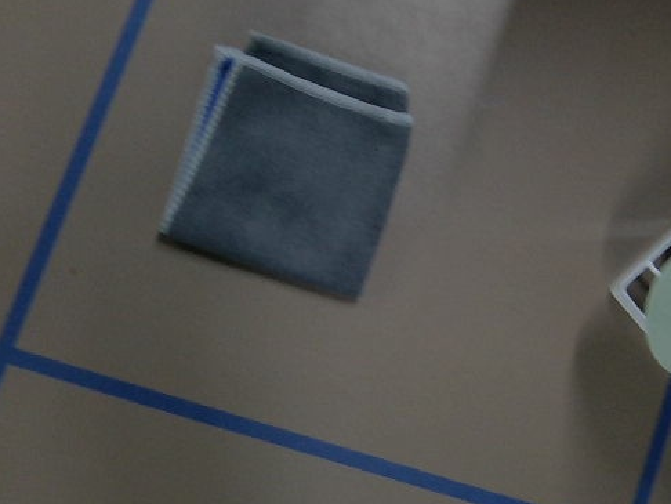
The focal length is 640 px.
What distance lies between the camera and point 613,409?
0.398 meters

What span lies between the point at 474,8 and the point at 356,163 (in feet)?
0.420

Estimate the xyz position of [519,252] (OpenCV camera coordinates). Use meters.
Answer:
(0.116, 0.000, 0.399)

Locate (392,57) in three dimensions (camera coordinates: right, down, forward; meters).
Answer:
(0.036, -0.121, 0.400)

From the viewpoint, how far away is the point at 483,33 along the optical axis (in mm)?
406

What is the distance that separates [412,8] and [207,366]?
253 mm

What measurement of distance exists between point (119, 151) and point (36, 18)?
0.091m

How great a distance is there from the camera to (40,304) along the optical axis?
372mm

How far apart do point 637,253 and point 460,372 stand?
139mm

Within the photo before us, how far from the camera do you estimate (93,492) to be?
1.205ft

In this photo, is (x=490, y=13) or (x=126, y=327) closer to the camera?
(x=126, y=327)

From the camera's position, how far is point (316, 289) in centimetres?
38.6

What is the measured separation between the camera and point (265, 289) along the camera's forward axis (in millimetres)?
383

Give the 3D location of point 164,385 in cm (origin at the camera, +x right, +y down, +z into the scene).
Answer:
(-10.0, 7.9, 37.5)

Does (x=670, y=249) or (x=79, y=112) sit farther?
(x=670, y=249)

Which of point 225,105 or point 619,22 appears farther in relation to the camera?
point 619,22

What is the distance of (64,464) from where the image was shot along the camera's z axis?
0.367 meters

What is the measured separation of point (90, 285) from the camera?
0.375 meters

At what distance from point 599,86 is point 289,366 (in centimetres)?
26.6

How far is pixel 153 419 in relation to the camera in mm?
373
